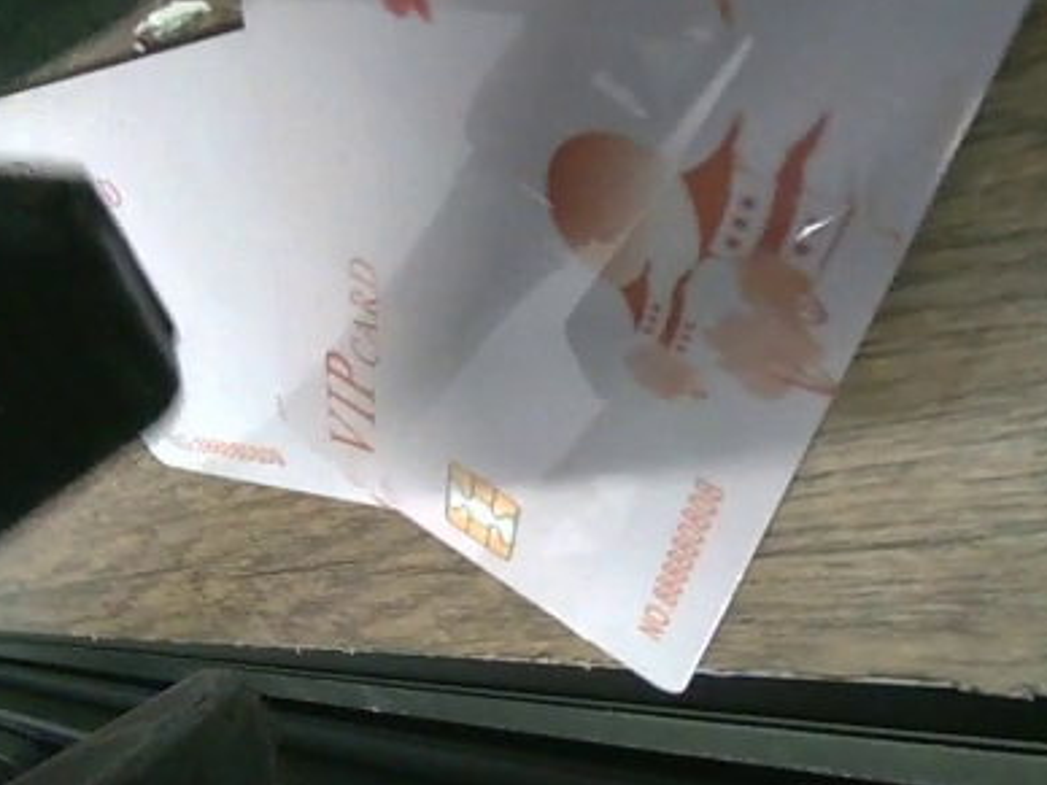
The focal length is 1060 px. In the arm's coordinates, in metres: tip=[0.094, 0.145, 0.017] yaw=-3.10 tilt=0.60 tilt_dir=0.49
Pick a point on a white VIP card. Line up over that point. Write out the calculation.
White VIP card: at (597, 93)
Spot straight below the gripper: (743, 657)
Offset right in the picture ≈ -0.013 m
Offset up in the picture ≈ 0.057 m
Picture right, in the arm's axes = (cos(yaw), sin(yaw)) = (cos(-3.10), sin(-3.10)) = (-0.999, -0.042)
Picture up, in the arm's axes = (-sin(yaw), cos(yaw)) = (0.042, -0.999)
Move = offset right * picture right + offset up * picture up = -0.013 * (-0.999, -0.042) + 0.057 * (0.042, -0.999) = (0.015, -0.056) m
Goal = tip + move = (0.094, 0.145) + (0.015, -0.056) = (0.109, 0.089) m
Length of the move = sqrt(0.015^2 + (-0.056)^2) = 0.058 m
Lined up already (within 0.02 m)? 0.058 >= 0.02, so no
